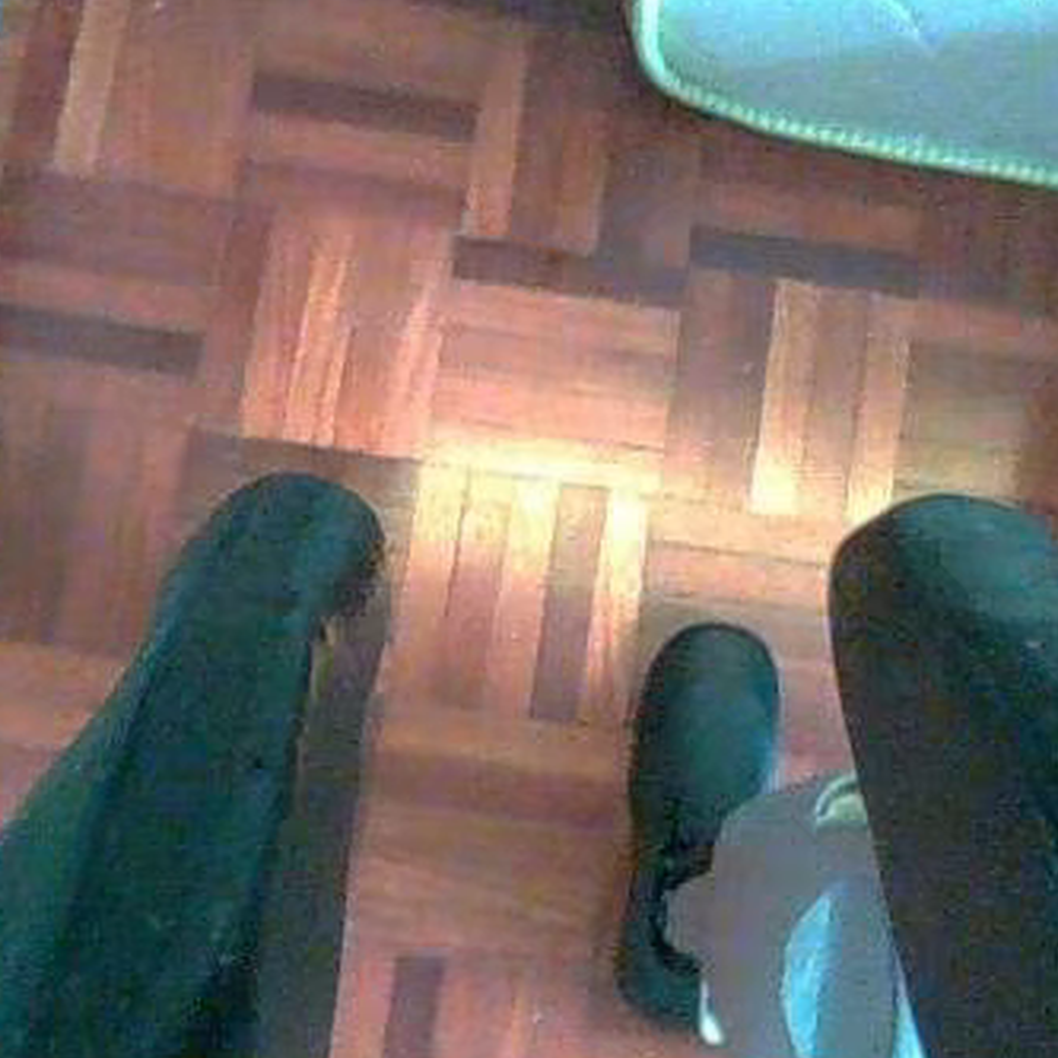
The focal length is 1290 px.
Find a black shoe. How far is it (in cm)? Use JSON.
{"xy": [706, 741], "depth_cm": 61.6}
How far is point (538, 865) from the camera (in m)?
0.634
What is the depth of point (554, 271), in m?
0.663
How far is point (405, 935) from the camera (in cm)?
62.9
